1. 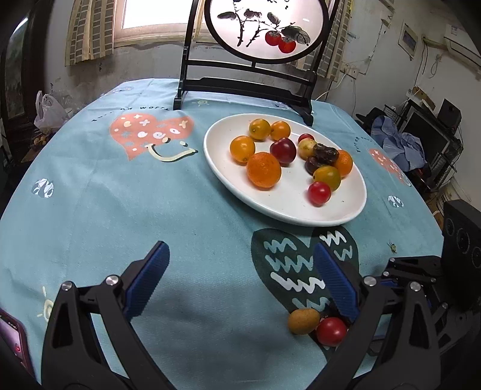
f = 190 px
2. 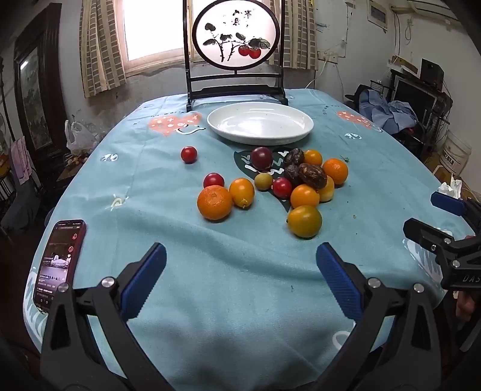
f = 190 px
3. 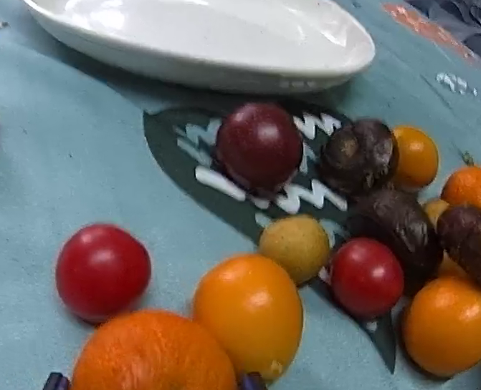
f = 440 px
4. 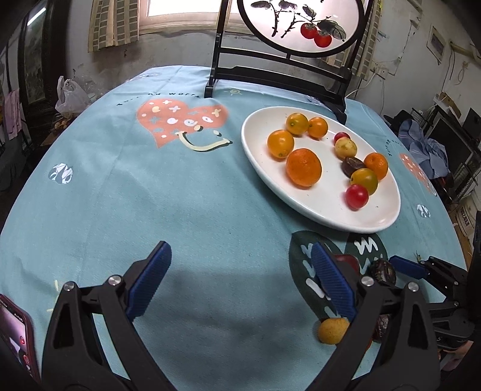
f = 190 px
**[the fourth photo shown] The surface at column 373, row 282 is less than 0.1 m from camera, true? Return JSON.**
{"result": true}

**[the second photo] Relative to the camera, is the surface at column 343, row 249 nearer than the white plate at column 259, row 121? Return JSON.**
{"result": true}

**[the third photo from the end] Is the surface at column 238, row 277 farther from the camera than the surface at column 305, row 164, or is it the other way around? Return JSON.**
{"result": "surface at column 305, row 164"}

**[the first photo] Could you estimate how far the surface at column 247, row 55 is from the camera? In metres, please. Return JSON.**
{"result_m": 0.369}

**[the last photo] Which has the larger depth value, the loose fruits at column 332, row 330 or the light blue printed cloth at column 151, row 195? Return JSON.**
{"result": "light blue printed cloth"}

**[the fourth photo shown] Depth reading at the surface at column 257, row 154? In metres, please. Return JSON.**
{"result_m": 0.230}

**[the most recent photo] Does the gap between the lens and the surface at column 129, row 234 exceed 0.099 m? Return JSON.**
{"result": true}

